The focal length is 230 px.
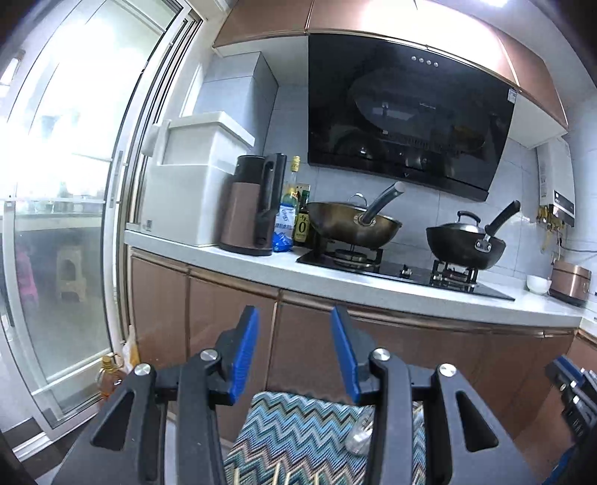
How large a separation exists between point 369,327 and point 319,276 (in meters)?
0.159

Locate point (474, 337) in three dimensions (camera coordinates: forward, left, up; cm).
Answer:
(40.9, -44.1, -21.2)

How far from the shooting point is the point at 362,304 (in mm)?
463

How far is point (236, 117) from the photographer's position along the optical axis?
749 millimetres

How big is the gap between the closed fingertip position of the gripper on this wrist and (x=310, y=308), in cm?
37.3

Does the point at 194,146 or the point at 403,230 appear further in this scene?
the point at 403,230

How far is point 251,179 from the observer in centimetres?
54.5

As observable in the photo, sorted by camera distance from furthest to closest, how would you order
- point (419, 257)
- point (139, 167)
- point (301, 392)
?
point (419, 257) > point (139, 167) > point (301, 392)

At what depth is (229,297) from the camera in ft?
1.747

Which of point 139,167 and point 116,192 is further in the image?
point 139,167

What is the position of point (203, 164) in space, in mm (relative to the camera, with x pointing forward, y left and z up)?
(531, 240, 224)

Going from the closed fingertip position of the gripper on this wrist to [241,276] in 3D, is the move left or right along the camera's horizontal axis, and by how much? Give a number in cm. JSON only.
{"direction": "left", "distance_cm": 12.4}

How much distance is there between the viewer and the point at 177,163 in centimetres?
55.5

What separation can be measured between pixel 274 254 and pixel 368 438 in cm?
52.1

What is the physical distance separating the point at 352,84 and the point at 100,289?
1.211 m

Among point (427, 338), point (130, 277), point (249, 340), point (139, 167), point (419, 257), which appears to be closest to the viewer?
point (249, 340)

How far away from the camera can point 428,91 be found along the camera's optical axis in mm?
546

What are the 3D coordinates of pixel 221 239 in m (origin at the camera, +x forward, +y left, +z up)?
(0.583, 0.194, 0.030)

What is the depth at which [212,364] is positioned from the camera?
0.238 feet

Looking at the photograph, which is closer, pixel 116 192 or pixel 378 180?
pixel 116 192

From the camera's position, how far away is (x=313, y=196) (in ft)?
3.394

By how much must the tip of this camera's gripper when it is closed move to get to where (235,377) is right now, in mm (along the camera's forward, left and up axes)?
(-59, 21, -11)

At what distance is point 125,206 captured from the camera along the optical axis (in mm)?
740

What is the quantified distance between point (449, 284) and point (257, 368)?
0.591 m

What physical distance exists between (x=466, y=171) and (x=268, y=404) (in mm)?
1127

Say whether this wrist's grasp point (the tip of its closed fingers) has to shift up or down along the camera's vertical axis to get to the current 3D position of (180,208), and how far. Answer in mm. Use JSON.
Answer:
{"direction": "up", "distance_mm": 148}

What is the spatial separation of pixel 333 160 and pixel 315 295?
68.7cm
